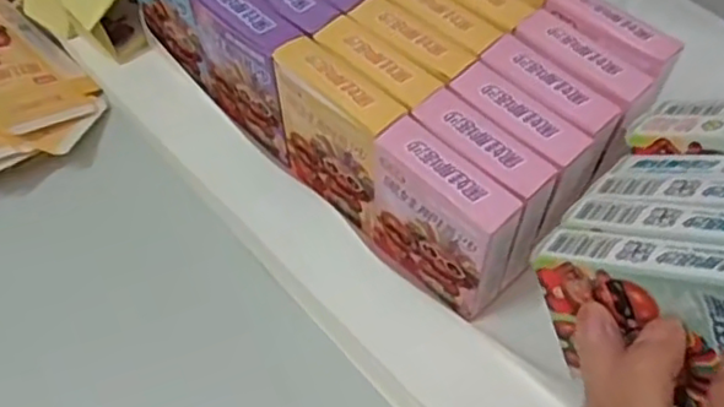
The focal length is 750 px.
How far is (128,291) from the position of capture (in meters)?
0.538

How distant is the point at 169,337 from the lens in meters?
0.546

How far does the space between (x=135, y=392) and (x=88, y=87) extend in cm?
21.3

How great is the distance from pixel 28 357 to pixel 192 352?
11.0cm

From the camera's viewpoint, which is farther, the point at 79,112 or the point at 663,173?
the point at 79,112

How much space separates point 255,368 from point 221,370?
0.025m

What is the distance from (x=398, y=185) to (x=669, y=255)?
0.384ft

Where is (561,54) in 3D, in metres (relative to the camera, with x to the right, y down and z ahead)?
(0.092, -0.069, 0.348)

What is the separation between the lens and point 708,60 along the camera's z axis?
50.1 centimetres

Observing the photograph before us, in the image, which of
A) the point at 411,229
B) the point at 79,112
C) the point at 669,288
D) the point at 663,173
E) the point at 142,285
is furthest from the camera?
the point at 142,285

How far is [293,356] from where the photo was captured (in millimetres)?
571

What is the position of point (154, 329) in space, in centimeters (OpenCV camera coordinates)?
(-15.0, 9.1, 54.3)

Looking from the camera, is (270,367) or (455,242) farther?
(270,367)

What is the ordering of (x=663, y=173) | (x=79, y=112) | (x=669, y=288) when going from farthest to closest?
(x=79, y=112)
(x=663, y=173)
(x=669, y=288)

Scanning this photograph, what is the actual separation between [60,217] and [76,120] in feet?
0.272

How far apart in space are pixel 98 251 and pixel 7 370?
0.096 metres

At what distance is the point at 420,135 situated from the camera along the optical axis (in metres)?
0.321

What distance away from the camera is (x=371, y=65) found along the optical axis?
34.4 centimetres

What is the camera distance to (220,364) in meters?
0.556

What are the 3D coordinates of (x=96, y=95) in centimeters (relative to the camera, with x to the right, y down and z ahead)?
(-17.3, -7.1, 49.1)

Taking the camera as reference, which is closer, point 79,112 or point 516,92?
point 516,92

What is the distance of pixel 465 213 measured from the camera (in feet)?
0.997

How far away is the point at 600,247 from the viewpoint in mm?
277
